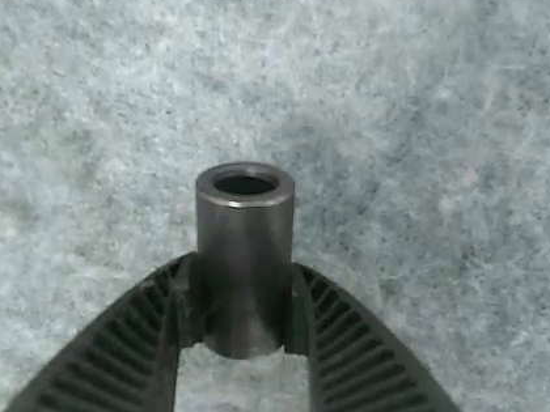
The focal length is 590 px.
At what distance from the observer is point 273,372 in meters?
0.146

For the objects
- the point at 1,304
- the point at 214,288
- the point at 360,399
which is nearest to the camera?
the point at 360,399

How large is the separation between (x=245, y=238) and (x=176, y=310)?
0.064 ft

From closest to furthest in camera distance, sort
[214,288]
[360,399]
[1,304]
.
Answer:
[360,399]
[214,288]
[1,304]

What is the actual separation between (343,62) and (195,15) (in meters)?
0.039

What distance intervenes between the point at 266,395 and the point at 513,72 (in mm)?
103

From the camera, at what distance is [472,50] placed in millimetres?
151

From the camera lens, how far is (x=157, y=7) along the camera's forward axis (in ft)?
0.478

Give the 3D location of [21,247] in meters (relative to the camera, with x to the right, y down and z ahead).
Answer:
(-0.060, 0.010, 0.142)

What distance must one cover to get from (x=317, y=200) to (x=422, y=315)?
1.54 inches

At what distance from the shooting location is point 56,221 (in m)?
0.143

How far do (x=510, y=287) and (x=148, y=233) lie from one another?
0.092 metres

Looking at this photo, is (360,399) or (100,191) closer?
(360,399)

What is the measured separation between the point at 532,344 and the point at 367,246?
0.162ft

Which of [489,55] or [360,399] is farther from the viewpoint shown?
[489,55]

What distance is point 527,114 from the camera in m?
0.152

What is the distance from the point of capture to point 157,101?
0.145m

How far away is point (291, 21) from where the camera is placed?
148mm

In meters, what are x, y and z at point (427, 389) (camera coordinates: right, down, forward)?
(0.024, 0.028, 0.092)

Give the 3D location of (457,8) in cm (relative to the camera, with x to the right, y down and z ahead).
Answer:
(4.7, -5.1, 15.1)

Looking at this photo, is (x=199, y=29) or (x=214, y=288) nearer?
(x=214, y=288)

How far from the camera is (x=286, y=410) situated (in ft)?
0.477

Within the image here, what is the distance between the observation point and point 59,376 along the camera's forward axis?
9.2 cm
